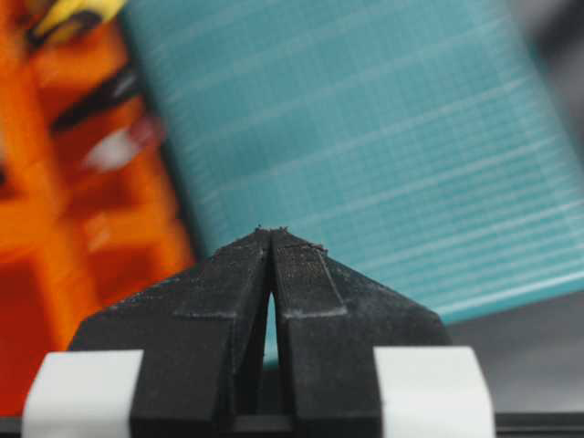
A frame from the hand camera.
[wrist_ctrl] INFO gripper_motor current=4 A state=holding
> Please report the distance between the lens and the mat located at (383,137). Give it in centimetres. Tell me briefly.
About 46.5 cm from the camera.
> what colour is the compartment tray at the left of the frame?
The compartment tray is orange.
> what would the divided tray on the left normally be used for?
sorting and holding small items
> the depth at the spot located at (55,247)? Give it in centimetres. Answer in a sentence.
The depth is 28.1 cm.
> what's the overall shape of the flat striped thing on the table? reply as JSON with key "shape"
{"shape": "rectangular"}
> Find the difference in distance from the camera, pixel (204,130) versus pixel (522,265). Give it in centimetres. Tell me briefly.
By about 8.2 cm.
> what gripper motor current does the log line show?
4 A
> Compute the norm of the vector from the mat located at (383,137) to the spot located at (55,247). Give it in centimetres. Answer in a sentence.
They're about 27.7 cm apart.
